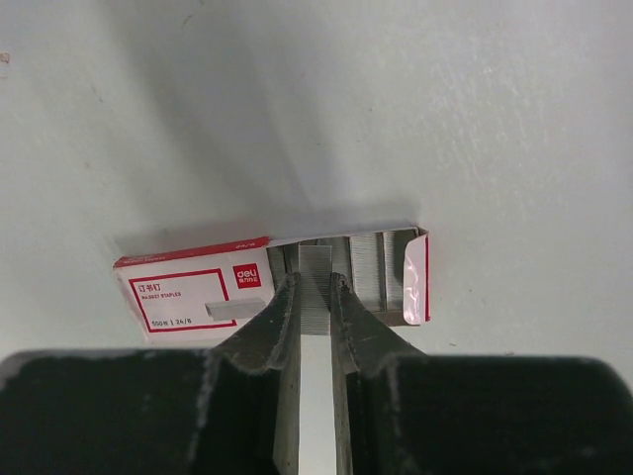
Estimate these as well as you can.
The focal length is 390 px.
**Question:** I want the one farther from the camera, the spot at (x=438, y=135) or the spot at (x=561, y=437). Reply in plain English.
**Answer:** It's the spot at (x=438, y=135).

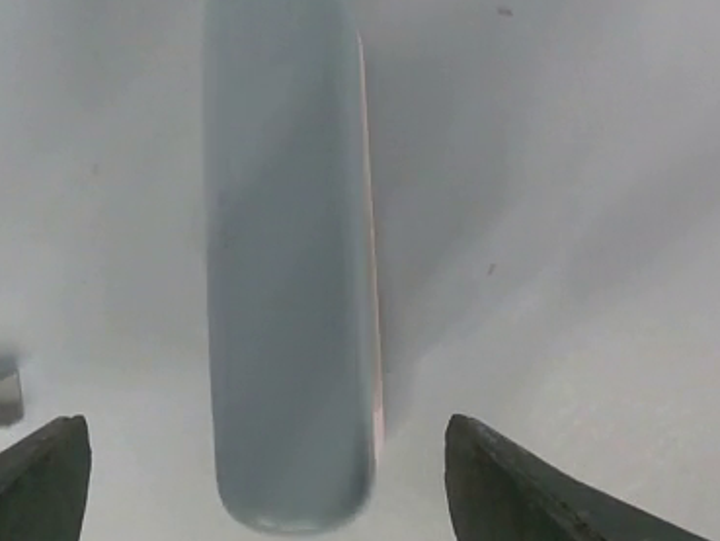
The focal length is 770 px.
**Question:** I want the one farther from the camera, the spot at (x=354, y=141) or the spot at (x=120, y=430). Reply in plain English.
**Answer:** It's the spot at (x=120, y=430).

